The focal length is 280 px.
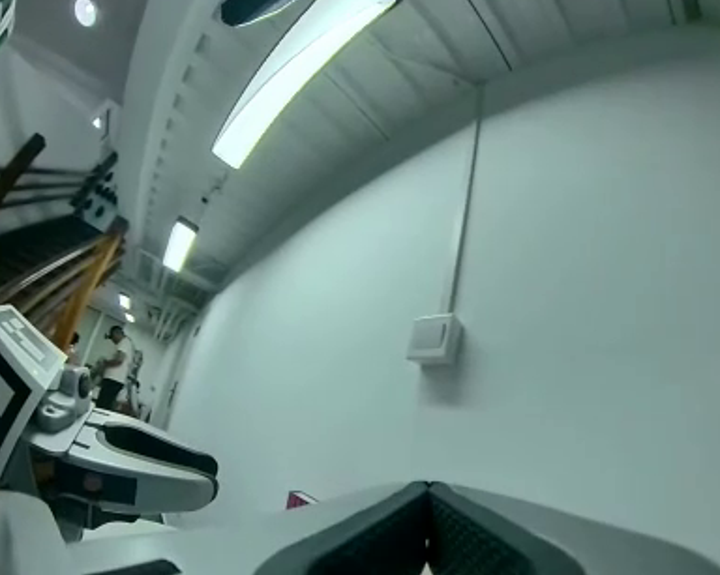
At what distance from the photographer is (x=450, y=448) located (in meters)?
0.38

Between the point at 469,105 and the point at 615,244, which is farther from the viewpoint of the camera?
the point at 469,105

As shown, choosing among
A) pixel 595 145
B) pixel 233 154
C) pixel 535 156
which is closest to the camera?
pixel 595 145

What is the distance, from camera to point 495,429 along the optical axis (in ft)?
1.11

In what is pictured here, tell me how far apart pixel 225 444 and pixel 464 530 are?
4.458ft

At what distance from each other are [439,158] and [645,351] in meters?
0.86

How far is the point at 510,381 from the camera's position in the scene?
14.23 inches

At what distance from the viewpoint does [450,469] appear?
1.165 ft

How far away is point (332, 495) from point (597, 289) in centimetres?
64.3

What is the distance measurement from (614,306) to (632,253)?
100 mm

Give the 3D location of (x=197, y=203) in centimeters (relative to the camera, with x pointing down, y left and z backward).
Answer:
(-76.9, 143.4, -246.6)

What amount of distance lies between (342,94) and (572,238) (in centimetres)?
138.2

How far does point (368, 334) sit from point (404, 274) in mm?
176

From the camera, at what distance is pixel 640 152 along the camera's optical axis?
1.230 ft

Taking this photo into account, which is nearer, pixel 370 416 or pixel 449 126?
pixel 370 416

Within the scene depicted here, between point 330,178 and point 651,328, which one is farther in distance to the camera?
point 330,178

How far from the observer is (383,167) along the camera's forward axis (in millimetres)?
1273

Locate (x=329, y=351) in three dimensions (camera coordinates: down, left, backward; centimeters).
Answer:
(17.7, 9.1, -79.4)

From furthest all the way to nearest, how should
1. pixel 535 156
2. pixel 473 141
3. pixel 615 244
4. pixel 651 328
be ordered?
pixel 473 141
pixel 535 156
pixel 615 244
pixel 651 328

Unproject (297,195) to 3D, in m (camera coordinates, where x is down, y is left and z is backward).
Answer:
(-0.662, 0.458, -2.093)

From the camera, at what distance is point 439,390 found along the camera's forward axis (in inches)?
17.75

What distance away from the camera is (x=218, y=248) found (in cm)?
307.6

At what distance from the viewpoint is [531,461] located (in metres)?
0.28
